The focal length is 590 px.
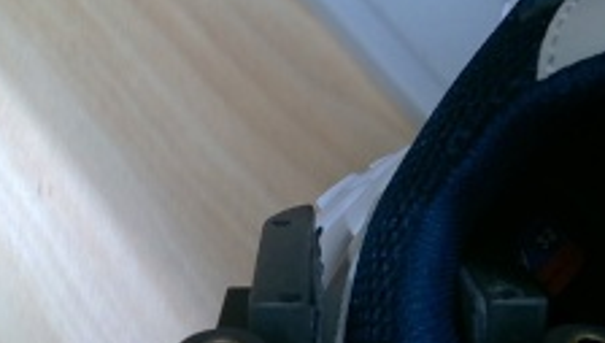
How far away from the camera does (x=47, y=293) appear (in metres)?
0.17

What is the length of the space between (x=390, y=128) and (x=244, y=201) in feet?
0.16

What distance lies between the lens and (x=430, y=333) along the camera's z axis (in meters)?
0.07

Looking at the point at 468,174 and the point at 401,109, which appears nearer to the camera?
the point at 468,174

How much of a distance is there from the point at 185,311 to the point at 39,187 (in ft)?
0.18

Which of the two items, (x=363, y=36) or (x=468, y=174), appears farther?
(x=363, y=36)

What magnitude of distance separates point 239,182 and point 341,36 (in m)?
0.05

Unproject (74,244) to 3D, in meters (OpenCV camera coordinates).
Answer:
(-0.065, 0.021, 0.168)

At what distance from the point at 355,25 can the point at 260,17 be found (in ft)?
0.10

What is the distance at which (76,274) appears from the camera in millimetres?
166

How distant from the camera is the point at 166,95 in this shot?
0.577 feet

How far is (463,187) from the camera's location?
7.7cm

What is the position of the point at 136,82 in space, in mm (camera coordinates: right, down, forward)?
(-49, -26, 176)

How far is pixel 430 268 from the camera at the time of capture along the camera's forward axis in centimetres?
7.7

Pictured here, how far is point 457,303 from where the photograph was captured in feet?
0.26

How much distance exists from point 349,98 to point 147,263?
76 mm

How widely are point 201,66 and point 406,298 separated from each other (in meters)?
0.12

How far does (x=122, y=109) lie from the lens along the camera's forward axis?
0.17 metres

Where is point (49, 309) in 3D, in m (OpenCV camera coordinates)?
(-0.071, 0.039, 0.164)

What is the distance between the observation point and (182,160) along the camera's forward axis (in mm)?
173
